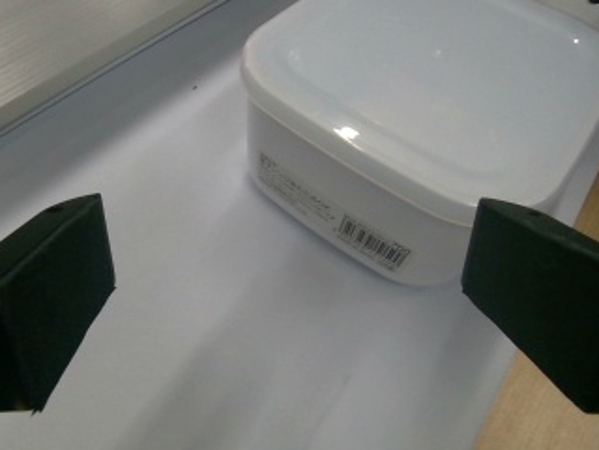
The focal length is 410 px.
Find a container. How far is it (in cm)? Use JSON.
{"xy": [435, 120], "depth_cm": 13.1}
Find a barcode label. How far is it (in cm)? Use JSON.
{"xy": [373, 240], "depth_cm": 15.0}
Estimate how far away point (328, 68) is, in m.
0.141
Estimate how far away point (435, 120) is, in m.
0.131
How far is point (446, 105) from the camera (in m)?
0.135
